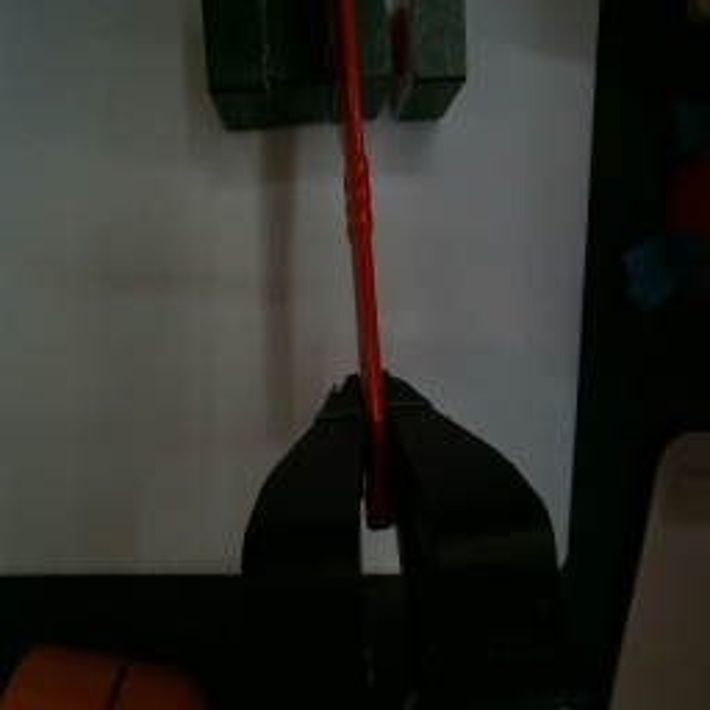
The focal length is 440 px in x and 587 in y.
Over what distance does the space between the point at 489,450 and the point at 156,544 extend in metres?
0.167

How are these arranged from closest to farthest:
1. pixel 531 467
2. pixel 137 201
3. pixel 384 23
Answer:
1. pixel 384 23
2. pixel 137 201
3. pixel 531 467

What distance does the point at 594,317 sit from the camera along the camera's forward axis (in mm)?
213

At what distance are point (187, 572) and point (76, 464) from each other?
61mm

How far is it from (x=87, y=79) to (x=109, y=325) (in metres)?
0.079

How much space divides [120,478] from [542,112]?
9.18 inches

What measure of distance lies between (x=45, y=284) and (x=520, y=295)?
0.214m

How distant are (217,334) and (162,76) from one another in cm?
8.6

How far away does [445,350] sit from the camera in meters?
0.206

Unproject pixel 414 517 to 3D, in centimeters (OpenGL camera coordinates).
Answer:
(1.2, -2.5, -8.8)

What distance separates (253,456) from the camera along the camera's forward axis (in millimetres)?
199

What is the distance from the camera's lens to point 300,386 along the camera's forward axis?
20.0cm

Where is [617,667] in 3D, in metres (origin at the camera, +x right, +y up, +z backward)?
(0.131, -0.118, -0.217)

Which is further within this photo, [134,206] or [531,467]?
[531,467]

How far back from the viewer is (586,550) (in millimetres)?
220

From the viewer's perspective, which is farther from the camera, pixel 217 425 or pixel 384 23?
pixel 217 425

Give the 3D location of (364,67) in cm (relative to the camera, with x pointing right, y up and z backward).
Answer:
(0.3, 7.9, -15.8)

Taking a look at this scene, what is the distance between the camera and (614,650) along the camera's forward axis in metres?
0.222

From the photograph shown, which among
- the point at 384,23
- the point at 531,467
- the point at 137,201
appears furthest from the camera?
the point at 531,467

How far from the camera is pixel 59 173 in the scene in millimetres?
183

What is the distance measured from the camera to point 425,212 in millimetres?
201

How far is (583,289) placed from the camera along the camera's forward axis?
21.2 cm

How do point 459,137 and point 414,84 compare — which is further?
point 459,137
